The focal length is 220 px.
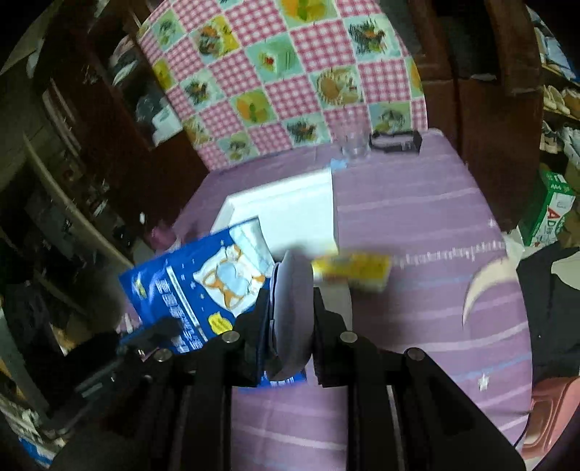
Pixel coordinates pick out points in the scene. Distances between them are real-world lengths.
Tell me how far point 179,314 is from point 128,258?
2426 millimetres

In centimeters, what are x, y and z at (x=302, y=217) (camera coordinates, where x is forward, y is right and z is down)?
(44.1, 3.1, -4.3)

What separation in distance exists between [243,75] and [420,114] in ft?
1.620

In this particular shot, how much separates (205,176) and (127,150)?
471mm

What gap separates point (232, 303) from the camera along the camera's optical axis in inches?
6.71

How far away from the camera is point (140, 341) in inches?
4.88

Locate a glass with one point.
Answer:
(353, 143)

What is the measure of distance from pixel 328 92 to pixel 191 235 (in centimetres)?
53.1

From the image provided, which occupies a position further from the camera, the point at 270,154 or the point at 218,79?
the point at 270,154

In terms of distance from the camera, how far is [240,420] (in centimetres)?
22.0

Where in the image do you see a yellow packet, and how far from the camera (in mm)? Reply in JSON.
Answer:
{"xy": [353, 270], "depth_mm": 278}

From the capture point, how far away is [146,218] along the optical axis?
401 millimetres

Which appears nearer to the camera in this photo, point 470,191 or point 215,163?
point 470,191

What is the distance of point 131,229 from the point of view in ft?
4.742

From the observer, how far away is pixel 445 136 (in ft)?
1.464

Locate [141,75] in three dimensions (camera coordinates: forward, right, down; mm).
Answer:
(577, -597, -673)

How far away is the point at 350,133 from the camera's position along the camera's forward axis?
0.450 meters

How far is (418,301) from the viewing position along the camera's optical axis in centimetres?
24.3

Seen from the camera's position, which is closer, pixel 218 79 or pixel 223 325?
pixel 223 325
